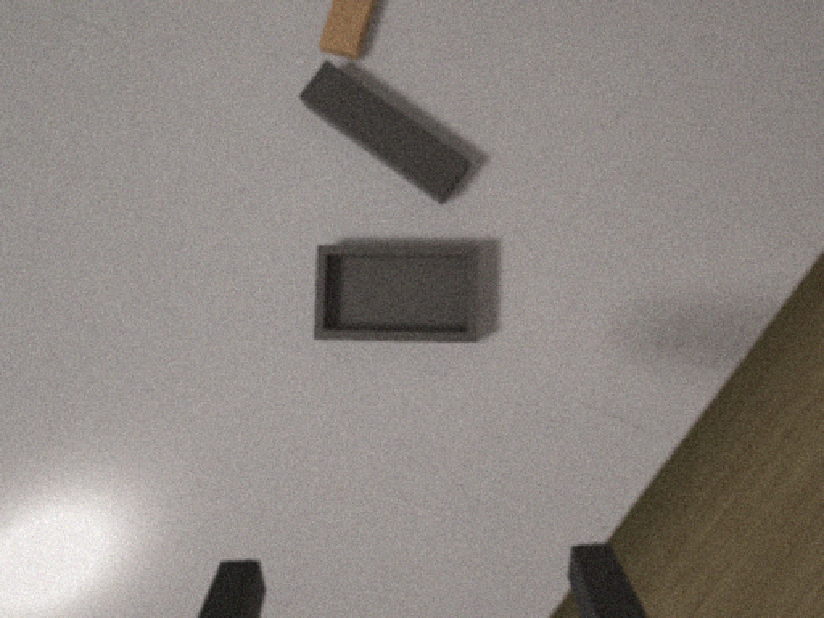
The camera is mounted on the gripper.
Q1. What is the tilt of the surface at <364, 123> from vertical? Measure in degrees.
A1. 90°

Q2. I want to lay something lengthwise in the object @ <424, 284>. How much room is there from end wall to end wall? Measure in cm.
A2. 7.0 cm

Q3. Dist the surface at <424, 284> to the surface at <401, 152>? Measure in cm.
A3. 6.7 cm

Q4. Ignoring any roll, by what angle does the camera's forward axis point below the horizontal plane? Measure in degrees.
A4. 83°

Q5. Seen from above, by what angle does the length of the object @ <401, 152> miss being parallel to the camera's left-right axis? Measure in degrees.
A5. 37°

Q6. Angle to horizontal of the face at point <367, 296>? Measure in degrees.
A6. 0°

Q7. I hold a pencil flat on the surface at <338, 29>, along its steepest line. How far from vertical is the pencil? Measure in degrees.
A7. 90°

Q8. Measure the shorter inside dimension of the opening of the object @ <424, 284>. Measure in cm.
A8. 3.8 cm

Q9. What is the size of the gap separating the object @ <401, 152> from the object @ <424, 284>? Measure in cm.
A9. 2.3 cm

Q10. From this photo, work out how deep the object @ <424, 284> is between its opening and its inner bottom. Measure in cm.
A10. 0.8 cm

